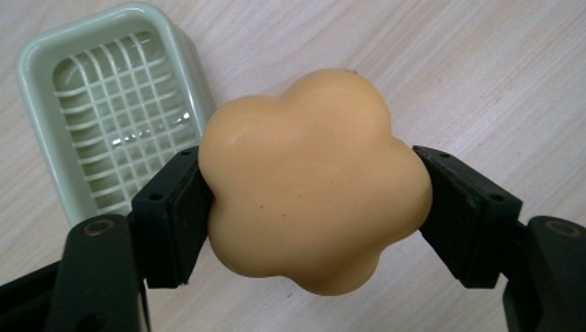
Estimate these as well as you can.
### Is the orange flower-shaped soap thinner than 10cm in width? Write 1 for yes and 0 for no.
1

### If the camera stays put, does the white grid insert need to go right or left to end up horizontally centred?
right

### In the wrist camera image, which vertical direction is the orange flower-shaped soap from the white grid insert? Reply with down or up.
down

### Would a robot that picked up the white grid insert and carried it to the orange flower-shaped soap need to move it farther from the camera or closer to the camera?
closer

### Relative position in the image: is the orange flower-shaped soap right or left of the pale green slotted soap dish @ 116,97?
right

### In terms of distance from the camera, is the orange flower-shaped soap closer or farther than the pale green slotted soap dish @ 116,97?
closer

